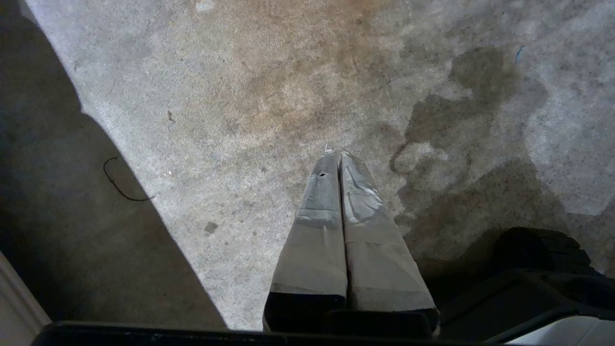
the surface at (211,170) range from camera (inches): 19.8
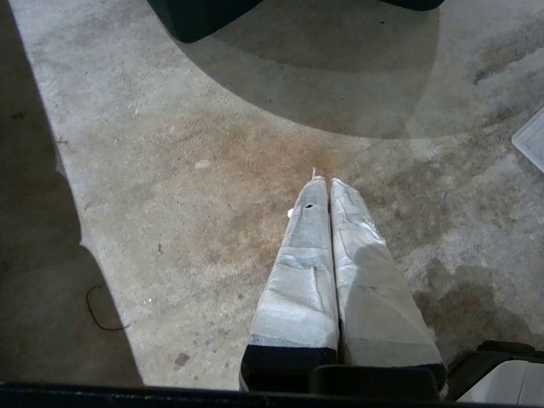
the surface at (393,152) range from camera (inches): 27.1
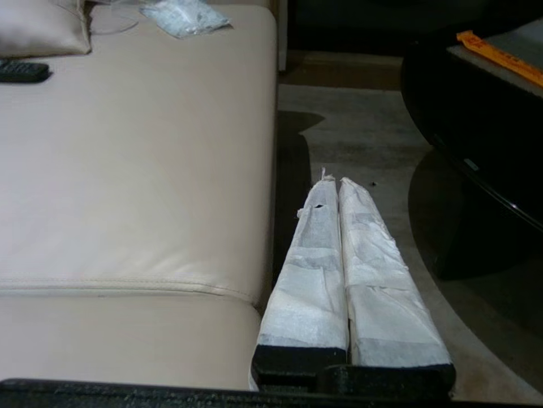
the surface at (347,15) range from camera (inches): 65.1
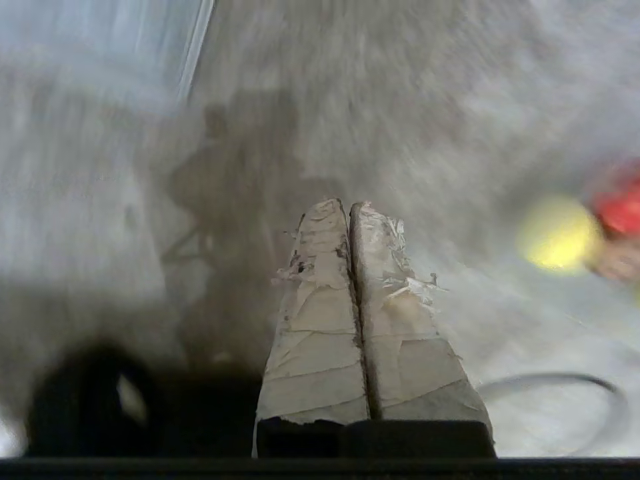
the surface at (231,317) range from camera (inches): 18.1
